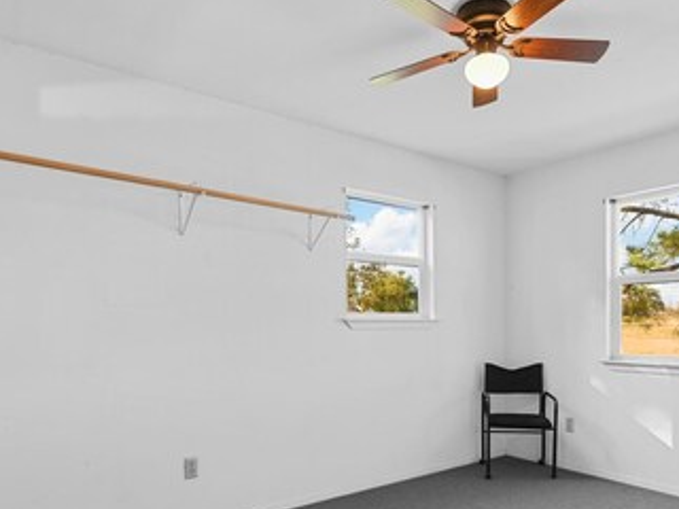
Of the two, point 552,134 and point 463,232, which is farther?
point 463,232

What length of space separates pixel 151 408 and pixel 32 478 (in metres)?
0.60

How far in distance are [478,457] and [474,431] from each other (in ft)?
0.75

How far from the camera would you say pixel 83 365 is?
119 inches

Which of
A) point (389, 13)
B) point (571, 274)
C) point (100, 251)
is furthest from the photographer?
point (571, 274)

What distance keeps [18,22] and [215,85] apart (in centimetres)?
92

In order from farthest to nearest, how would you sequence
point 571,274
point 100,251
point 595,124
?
1. point 571,274
2. point 595,124
3. point 100,251

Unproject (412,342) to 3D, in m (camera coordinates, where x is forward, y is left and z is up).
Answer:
(4.32, -0.56, -0.66)

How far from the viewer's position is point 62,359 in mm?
2964

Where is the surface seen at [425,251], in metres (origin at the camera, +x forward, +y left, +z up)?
(4.58, -0.68, 0.01)

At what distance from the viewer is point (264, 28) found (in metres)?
2.78

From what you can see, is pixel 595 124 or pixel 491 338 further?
pixel 491 338

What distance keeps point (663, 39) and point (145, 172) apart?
2.60m

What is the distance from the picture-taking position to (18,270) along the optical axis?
2911 millimetres

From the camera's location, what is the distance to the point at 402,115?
3.75 meters

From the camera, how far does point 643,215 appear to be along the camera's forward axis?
409 cm

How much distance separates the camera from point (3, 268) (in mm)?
2875

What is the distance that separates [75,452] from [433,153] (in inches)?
121

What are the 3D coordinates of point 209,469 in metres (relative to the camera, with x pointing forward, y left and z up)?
(3.30, 0.72, -1.22)

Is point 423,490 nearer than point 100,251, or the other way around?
point 100,251

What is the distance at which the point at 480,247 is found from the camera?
4.84 m

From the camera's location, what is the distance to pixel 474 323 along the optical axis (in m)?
4.72

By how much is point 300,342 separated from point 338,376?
0.38m
